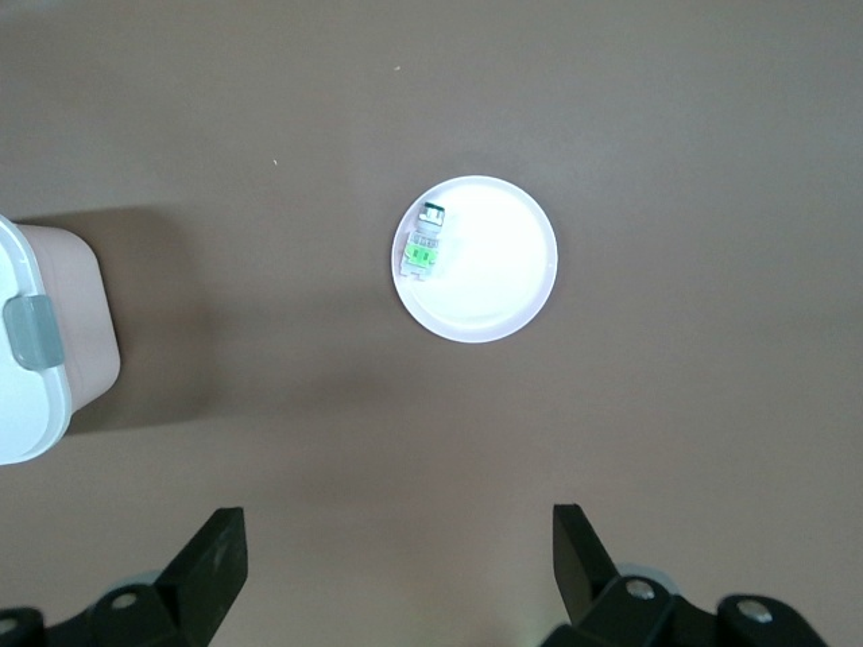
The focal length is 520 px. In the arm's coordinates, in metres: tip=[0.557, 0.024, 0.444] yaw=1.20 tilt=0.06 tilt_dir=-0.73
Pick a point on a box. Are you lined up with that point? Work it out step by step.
Box: pixel (34, 351)
Going straight down, the gripper lands at: (429, 310)
Error right in the picture ≈ -0.343 m
Error up in the picture ≈ -0.011 m
Picture right, in the arm's axes = (cos(yaw), sin(yaw)) = (cos(1.20), sin(1.20)) = (0.362, 0.932)
Picture up, in the arm's axes = (-sin(yaw), cos(yaw)) = (-0.932, 0.362)
Move = error right · picture right + error up · picture up = -0.343 · (0.362, 0.932) + (-0.011) · (-0.932, 0.362) = (-0.114, -0.324) m
Target = tip + move = (0.557, 0.024) + (-0.114, -0.324) = (0.443, -0.300) m
Length of the move = √((-0.114)² + (-0.324)²) = 0.343 m
Lined up (within 0.02 m)? 0.343 ≥ 0.02, so no
